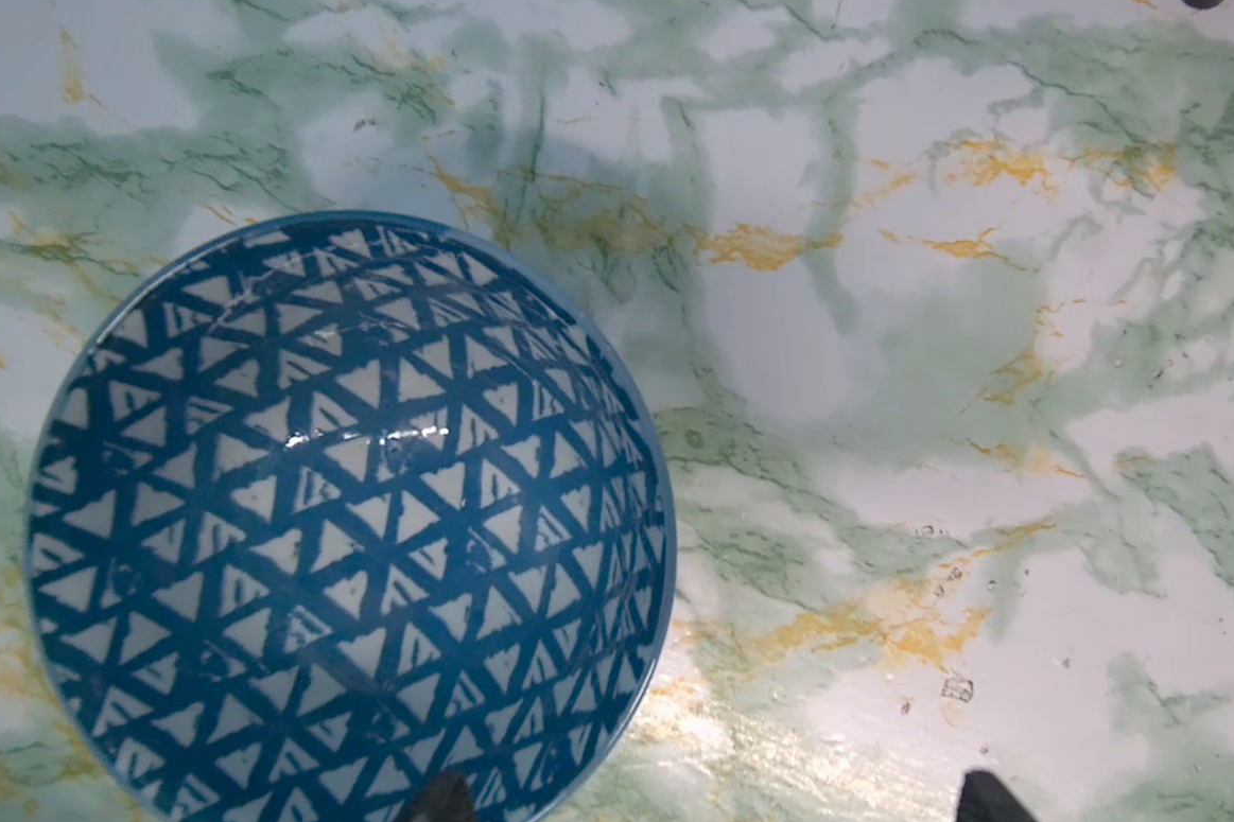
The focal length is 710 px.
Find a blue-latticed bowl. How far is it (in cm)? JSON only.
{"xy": [330, 526], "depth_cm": 17.5}
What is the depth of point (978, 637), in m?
0.199
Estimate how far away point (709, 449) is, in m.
0.192
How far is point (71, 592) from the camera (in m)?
0.134
